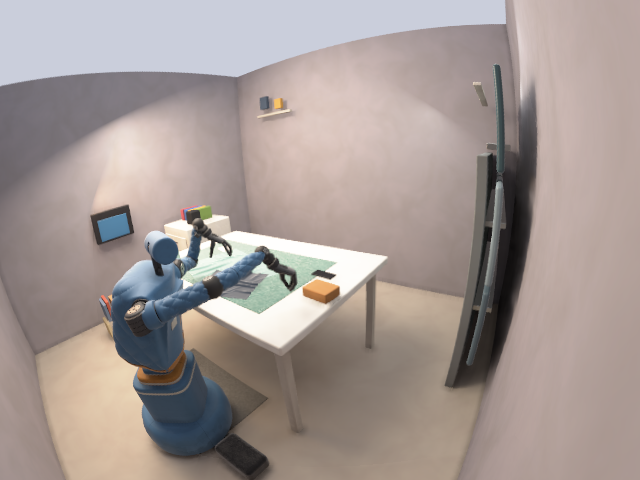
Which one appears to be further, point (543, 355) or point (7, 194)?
point (7, 194)

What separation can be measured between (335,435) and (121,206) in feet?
9.319

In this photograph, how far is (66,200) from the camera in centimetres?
204.4

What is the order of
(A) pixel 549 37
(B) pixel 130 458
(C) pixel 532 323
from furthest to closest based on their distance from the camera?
(B) pixel 130 458
(C) pixel 532 323
(A) pixel 549 37

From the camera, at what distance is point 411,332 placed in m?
2.255

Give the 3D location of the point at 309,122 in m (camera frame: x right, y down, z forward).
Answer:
(-0.120, -1.343, 3.114)

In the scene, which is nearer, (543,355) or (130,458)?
(543,355)

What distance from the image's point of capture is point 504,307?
1.704 m

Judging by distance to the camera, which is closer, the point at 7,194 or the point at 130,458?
the point at 130,458

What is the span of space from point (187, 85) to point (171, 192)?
135.4 centimetres

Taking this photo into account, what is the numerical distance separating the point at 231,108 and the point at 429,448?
4.195 metres

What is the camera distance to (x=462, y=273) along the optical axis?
8.572 ft

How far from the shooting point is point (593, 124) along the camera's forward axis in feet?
0.921

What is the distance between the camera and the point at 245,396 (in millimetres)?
1680

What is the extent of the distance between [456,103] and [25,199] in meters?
4.079

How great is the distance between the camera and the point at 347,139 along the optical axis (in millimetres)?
2917

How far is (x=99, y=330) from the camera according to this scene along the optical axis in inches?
91.72

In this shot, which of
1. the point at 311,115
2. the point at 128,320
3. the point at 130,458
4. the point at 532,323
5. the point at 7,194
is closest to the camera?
the point at 532,323

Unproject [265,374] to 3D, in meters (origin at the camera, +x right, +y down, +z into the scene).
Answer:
(-0.393, 0.969, 1.902)

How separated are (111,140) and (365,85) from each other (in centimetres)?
270.1

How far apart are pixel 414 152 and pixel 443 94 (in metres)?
0.630

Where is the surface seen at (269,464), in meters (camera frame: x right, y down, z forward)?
(-0.268, 1.192, 1.194)

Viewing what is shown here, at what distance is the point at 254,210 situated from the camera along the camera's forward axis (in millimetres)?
4068
